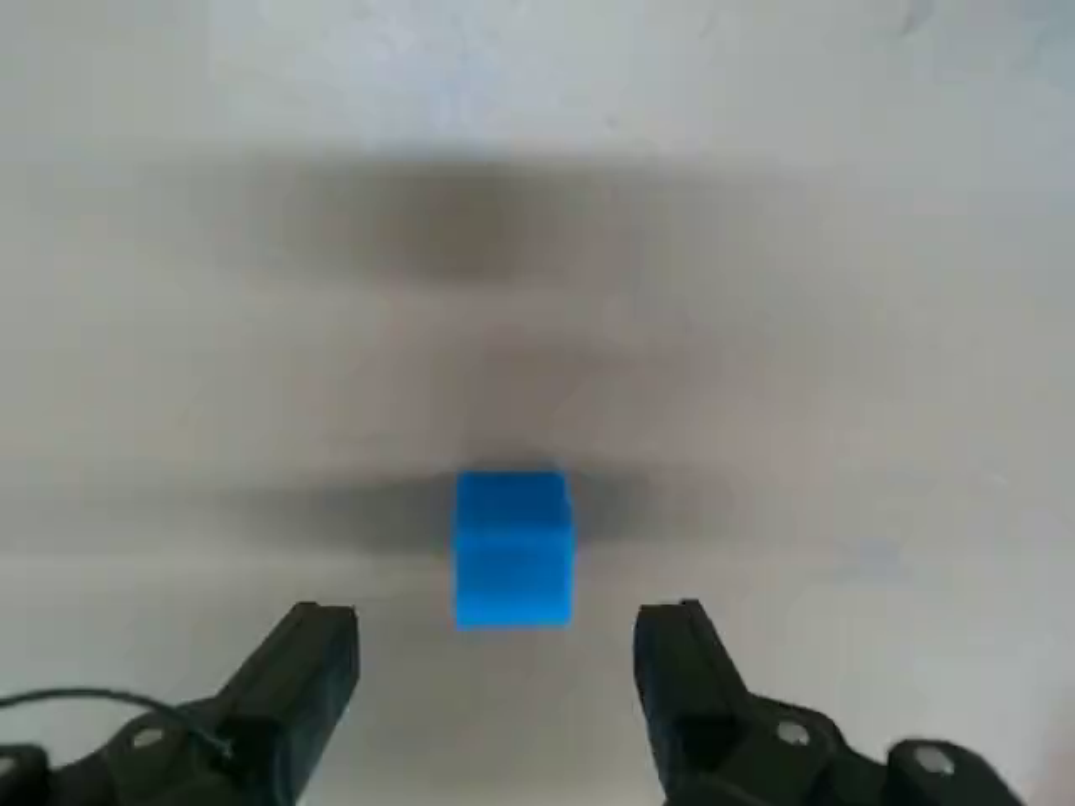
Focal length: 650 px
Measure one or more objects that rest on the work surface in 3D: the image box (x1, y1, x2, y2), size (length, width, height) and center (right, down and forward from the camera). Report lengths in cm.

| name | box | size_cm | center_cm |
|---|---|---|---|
| blue cube | [454, 470, 574, 630] | [3.6, 3.5, 3.7] | [-0.8, 4.5, 21.0] |

